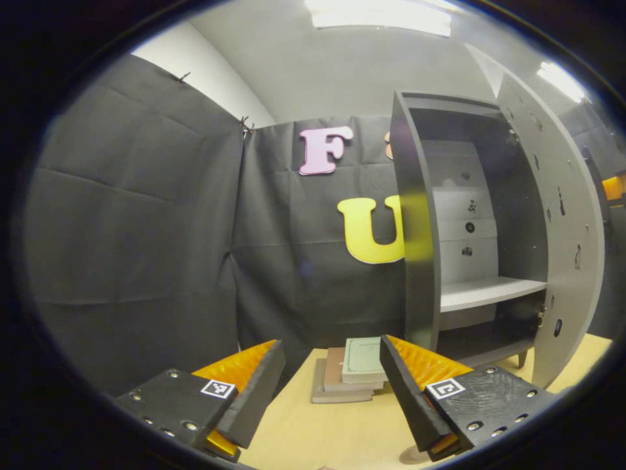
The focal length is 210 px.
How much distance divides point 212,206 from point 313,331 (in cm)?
80.7

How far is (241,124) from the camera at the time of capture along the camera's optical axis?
1162 mm

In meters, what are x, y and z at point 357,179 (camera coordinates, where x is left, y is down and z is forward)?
(-0.213, -0.308, 0.961)

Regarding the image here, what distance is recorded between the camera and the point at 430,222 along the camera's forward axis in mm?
391

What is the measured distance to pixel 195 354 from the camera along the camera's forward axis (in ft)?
1.97

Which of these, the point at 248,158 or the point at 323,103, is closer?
the point at 248,158

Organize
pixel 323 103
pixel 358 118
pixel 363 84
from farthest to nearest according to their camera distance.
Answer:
1. pixel 323 103
2. pixel 363 84
3. pixel 358 118

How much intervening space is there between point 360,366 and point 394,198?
782mm

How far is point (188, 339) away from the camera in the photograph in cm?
60.0

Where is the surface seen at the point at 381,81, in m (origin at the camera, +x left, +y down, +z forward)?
(-0.692, -1.932, 1.619)

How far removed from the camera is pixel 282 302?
919 mm

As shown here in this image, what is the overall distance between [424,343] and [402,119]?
27.56 inches

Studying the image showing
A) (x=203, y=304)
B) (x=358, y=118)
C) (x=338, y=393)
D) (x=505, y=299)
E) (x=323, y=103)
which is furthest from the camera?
(x=323, y=103)

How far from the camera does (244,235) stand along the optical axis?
0.98m

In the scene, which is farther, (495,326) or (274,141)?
(274,141)

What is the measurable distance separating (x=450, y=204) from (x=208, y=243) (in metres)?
1.01

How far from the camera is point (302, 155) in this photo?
1042 millimetres

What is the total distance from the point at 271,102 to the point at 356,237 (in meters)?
2.45

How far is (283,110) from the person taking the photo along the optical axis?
2.34 meters

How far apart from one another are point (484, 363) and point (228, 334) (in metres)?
0.99

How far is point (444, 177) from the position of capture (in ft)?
2.23

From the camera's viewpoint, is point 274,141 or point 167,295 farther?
point 274,141

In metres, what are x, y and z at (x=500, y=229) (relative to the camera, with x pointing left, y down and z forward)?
(-0.707, -0.028, 0.556)
